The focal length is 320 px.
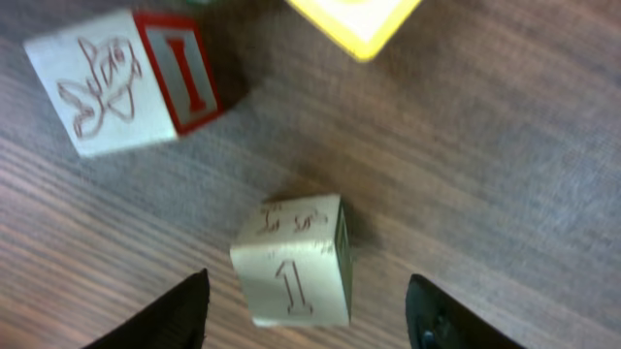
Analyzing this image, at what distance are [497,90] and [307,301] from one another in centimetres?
8.0

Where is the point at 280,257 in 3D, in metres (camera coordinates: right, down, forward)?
(-0.007, 0.022, 0.084)

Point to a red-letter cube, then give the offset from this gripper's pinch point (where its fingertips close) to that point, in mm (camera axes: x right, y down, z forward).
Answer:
(121, 78), offset (-42, -57, -24)

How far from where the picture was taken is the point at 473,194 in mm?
100

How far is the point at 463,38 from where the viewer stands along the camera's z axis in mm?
84

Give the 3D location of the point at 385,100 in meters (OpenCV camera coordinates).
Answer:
(0.023, -0.022, 0.093)

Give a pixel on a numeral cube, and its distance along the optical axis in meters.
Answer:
(292,262), 0.084 meters

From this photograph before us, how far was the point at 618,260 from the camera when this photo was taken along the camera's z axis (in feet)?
0.333

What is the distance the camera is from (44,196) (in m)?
0.128

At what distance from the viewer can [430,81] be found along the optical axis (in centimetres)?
8.9

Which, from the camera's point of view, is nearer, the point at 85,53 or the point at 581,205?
the point at 85,53

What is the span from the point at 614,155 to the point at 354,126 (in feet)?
0.244

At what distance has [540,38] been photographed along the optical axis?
8.1 cm

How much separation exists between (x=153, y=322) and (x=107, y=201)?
0.261ft

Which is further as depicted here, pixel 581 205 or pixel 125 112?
pixel 581 205

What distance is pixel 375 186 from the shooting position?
0.104m

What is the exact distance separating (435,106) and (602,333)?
0.348 ft

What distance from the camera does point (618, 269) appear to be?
10.3 centimetres

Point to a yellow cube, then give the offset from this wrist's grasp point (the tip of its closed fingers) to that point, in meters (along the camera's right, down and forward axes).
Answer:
(354, 20), offset (0.009, -0.064, -0.035)
